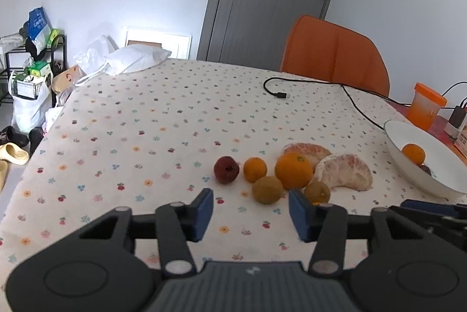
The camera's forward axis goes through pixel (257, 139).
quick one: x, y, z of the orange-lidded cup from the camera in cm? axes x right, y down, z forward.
(45.2, -7.6, 53.5)
